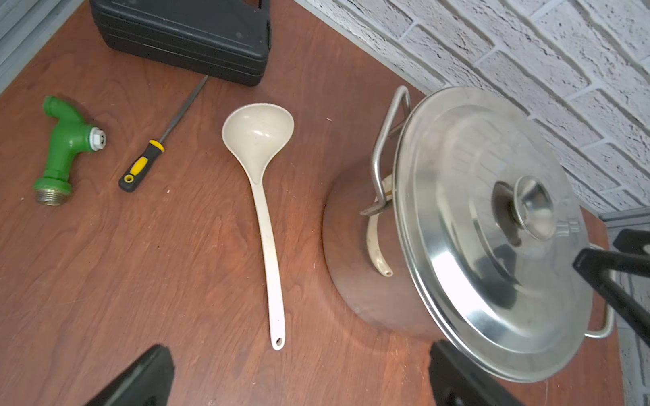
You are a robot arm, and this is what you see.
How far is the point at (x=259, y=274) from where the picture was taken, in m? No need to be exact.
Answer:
0.33 m
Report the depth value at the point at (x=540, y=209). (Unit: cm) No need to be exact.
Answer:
27 cm
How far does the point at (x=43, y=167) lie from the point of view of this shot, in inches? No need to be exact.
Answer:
10 in
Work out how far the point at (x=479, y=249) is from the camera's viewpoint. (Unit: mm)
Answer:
234 mm
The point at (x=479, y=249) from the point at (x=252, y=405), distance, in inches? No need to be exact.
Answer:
11 in
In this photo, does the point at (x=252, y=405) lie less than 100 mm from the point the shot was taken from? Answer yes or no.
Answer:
no
